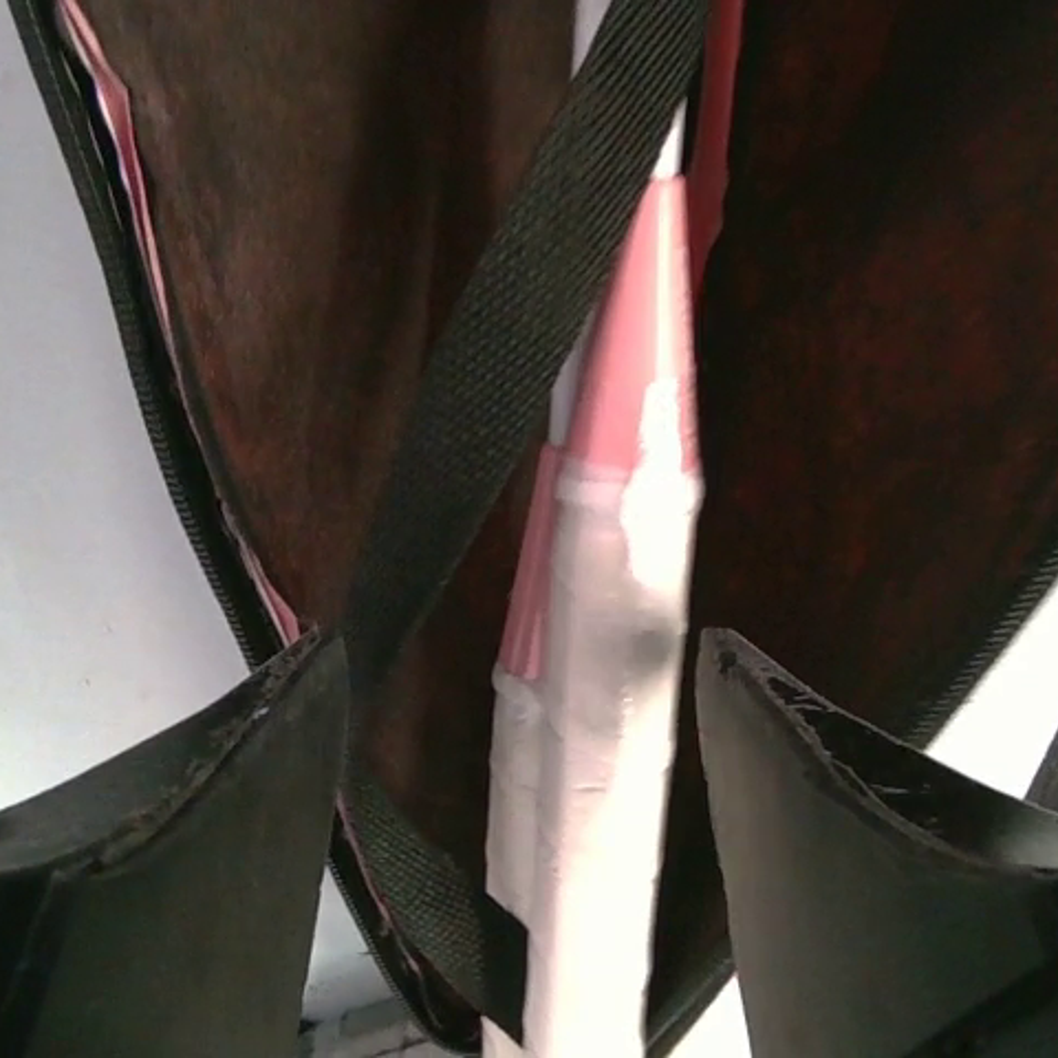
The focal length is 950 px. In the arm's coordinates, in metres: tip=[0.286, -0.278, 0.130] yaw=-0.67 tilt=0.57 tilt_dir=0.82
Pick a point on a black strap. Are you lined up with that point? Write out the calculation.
Black strap: pixel (543, 270)
Spot straight below the gripper: (517, 605)
Offset right in the picture: about 0.004 m
Offset up in the picture: about 0.057 m
Picture right, in the arm's axes = (cos(yaw), sin(yaw)) = (cos(-0.67), sin(-0.67)) = (0.784, -0.621)
Picture up, in the arm's axes = (-sin(yaw), cos(yaw)) = (0.621, 0.784)
Move = offset right * picture right + offset up * picture up = 0.004 * (0.784, -0.621) + 0.057 * (0.621, 0.784) = (0.039, 0.042) m
New position = tip + move = (0.286, -0.278) + (0.039, 0.042) = (0.325, -0.236) m
Distance to move = sqrt(0.039^2 + 0.042^2) = 0.057 m
Lined up (within 0.02 m)? 0.057 >= 0.02, so no
